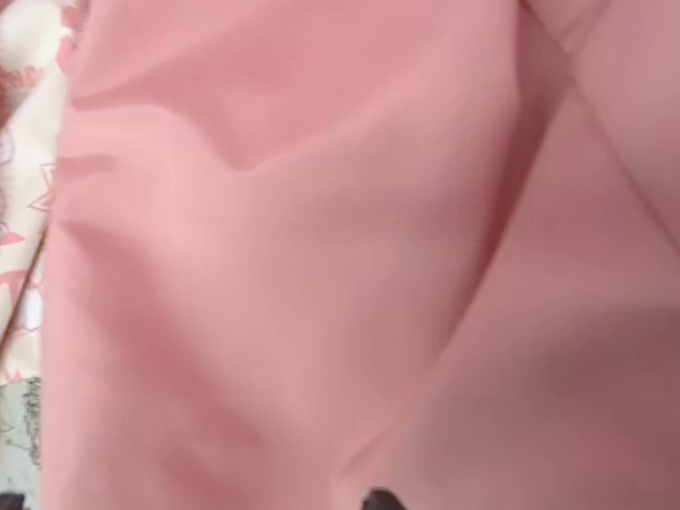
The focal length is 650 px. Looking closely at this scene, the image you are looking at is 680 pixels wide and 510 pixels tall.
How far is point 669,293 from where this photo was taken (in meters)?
0.15

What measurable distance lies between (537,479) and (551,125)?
0.07m

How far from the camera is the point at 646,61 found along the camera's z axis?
0.482 ft

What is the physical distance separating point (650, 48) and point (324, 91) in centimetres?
6.7

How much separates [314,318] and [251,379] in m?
0.02

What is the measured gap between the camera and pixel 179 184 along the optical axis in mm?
164

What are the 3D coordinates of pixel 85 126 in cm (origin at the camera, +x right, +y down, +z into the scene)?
(-7.3, -3.4, 17.4)

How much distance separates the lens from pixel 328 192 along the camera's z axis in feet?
0.52

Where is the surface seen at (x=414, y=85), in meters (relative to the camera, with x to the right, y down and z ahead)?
(0.016, -0.036, 0.151)

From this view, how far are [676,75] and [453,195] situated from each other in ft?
0.15

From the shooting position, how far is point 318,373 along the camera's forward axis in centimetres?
16.5

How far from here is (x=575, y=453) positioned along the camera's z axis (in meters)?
0.15

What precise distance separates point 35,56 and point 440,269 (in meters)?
0.17

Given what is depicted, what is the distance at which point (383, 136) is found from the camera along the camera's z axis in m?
0.15

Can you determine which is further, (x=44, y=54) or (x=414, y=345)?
(x=44, y=54)

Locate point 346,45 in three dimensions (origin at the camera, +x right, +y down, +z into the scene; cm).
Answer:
(0.1, -4.9, 16.2)

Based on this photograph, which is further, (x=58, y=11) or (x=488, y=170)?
(x=58, y=11)

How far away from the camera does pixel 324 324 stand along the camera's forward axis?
16.3 centimetres

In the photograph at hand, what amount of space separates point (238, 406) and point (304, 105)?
7.2cm

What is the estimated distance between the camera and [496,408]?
15.5cm

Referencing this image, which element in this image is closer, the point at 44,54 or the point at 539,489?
the point at 539,489
